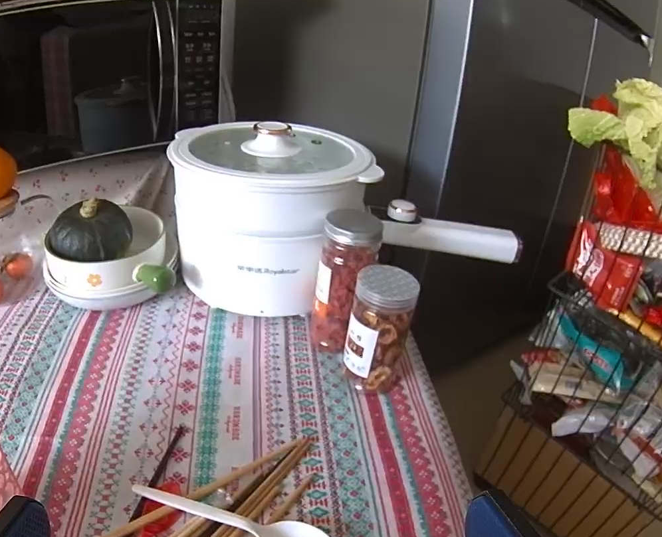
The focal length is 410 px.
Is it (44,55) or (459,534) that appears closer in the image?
(459,534)

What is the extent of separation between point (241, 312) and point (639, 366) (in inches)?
19.86

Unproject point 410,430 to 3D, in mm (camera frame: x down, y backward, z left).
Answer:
(154, -453, -80)

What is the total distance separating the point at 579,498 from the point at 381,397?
0.40m

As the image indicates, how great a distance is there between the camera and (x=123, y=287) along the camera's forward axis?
0.53 metres

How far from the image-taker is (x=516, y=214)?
2.939ft

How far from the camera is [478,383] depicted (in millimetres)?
991

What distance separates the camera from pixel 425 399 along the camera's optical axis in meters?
0.49

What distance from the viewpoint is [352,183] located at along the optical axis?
512 millimetres

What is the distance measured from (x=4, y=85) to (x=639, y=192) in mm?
799

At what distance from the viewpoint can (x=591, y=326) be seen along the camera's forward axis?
0.56 meters

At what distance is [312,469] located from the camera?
1.300 feet

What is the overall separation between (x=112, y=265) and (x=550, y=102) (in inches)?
30.64

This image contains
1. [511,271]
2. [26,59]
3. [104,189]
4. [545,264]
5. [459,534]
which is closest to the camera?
[459,534]

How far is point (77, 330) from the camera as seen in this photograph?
50.7cm

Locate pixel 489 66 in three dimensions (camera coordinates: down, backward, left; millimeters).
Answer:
(-300, -650, -236)

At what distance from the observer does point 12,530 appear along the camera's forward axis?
72mm

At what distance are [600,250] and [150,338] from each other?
52.8cm

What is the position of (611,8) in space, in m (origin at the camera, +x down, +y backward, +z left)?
(-0.582, -0.826, -0.620)

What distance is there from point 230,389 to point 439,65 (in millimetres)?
516

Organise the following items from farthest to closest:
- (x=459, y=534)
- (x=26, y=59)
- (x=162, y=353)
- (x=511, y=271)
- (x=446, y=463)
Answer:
(x=511, y=271)
(x=26, y=59)
(x=162, y=353)
(x=446, y=463)
(x=459, y=534)

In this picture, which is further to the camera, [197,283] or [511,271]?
[511,271]

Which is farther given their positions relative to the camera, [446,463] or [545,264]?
[545,264]
